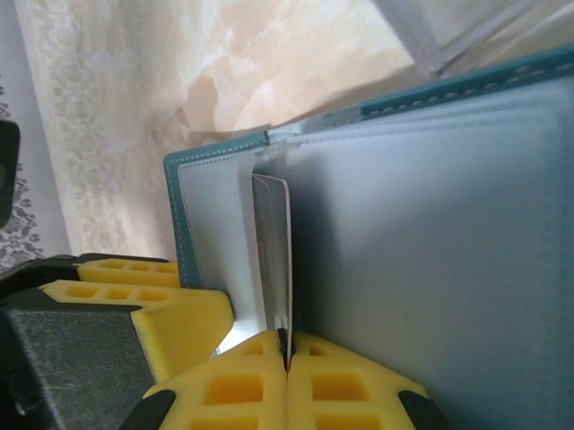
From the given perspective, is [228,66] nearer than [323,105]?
No

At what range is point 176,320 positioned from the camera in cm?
11.6

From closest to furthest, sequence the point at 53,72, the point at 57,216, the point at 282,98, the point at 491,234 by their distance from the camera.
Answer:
the point at 491,234 → the point at 282,98 → the point at 53,72 → the point at 57,216

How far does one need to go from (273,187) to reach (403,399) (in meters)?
0.052

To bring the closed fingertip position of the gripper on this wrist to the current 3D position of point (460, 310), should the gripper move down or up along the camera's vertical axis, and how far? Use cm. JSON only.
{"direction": "up", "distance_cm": 2.0}

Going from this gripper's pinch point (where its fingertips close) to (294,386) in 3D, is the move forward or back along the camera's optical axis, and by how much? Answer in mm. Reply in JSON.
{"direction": "back", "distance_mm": 29}

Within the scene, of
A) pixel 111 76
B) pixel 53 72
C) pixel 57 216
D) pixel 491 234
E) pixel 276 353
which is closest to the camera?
pixel 491 234

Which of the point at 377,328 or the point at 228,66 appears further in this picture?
the point at 228,66

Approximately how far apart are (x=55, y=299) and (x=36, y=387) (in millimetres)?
28

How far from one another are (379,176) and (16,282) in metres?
0.143

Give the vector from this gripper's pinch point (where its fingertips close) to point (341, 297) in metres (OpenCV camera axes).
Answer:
(0.012, -0.017, -0.013)

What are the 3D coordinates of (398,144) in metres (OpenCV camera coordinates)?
(0.020, -0.013, 0.063)

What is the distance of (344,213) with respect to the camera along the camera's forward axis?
7.5 centimetres

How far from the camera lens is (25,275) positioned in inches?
5.50

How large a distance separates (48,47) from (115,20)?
239 millimetres

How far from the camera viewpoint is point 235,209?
0.392ft

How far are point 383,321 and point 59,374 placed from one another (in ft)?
0.330

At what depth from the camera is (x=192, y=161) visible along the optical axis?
0.130m

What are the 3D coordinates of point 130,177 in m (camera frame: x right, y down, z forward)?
(-0.104, -0.027, 0.233)

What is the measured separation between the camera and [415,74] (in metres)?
0.070

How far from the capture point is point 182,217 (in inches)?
5.51

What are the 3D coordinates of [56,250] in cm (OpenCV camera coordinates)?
(-39.4, 5.4, 59.6)

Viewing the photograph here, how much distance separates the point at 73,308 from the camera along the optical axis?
0.107 meters

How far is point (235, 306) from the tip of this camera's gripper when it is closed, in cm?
4.5

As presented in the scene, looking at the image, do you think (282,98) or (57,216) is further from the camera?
(57,216)

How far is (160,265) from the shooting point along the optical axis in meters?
0.161
